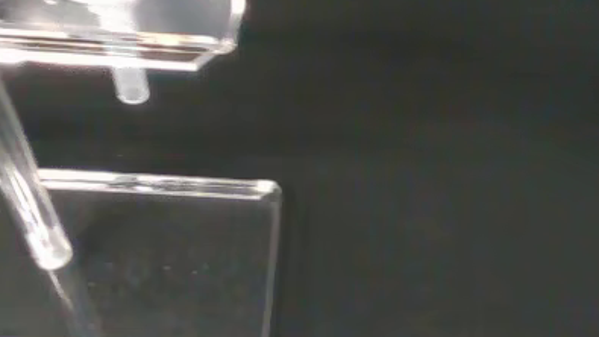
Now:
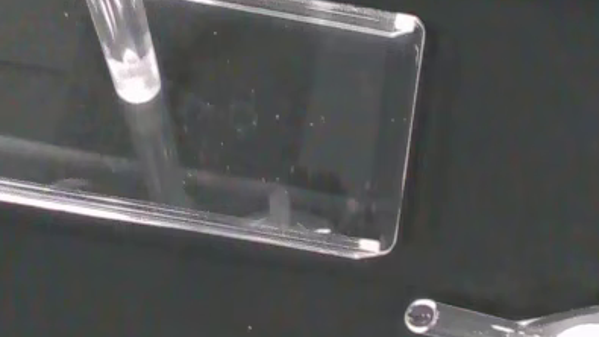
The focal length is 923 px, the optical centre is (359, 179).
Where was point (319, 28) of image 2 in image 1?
[197, 198]
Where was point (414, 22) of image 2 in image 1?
[272, 185]
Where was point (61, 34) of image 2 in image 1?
out of view
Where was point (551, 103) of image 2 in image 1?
[384, 233]
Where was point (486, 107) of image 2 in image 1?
[333, 241]
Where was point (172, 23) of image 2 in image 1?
[80, 208]
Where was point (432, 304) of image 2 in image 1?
out of view
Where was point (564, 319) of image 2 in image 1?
out of view
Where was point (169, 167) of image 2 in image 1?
[79, 316]
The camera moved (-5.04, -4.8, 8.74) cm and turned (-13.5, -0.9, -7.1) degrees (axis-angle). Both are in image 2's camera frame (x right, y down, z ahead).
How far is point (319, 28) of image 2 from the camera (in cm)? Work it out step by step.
In image 1: (197, 198)
Lens distortion: small
With the camera's turn undone = (197, 198) rotated by (13.5, 0.9, 7.1) degrees = (221, -42)
Shift in x = 221 - 319 = -98 px
Pixels from centre = 221 - 359 = -138 px
Depth = (focal length · move right - pixels from centre · move ahead) / shift = (923 · (-5.04) - (-138) · 8.74) / (-98) = (-4651.92 - (-1206.12)) / (-98) = -3445.8 / (-98) = 35.2 cm
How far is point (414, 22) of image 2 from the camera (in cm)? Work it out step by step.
In image 1: (272, 185)
Lens distortion: small
With the camera's turn undone = (272, 185) rotated by (13.5, 0.9, 7.1) degrees = (298, -46)
Shift in x = 298 - 414 = -116 px
Pixels from centre = 298 - 359 = -61 px
Depth = (focal length · move right - pixels from centre · move ahead) / shift = (923 · (-5.04) - (-61) · 8.74) / (-116) = (-4651.92 - (-533.14)) / (-116) = -4118.78 / (-116) = 35.5 cm
